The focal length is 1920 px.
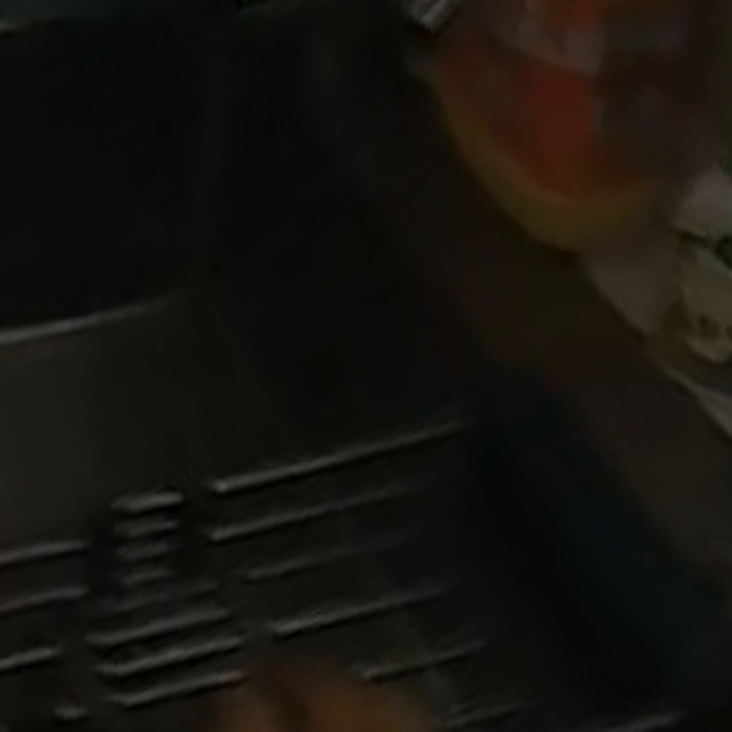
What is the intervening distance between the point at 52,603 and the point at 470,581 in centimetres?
19.9

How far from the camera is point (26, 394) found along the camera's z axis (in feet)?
3.700

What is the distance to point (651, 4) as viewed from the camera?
84.2 cm

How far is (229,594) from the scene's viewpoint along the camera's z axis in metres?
0.853

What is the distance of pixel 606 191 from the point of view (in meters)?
0.891

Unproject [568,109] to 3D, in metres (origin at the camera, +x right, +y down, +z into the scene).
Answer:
(0.090, -0.114, 0.866)

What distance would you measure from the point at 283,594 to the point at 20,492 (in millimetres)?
294

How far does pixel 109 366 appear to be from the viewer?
1133mm

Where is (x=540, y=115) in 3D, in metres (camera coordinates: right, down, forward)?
(0.078, -0.112, 0.872)

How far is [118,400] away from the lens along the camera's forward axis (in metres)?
1.124

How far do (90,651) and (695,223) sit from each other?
319 millimetres

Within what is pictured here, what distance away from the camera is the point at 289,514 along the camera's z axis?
0.856m

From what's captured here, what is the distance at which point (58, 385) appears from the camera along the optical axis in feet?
3.717

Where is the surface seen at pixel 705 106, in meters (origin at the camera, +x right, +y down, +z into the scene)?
(0.150, -0.115, 0.870)

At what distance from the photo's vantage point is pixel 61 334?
1.141 meters
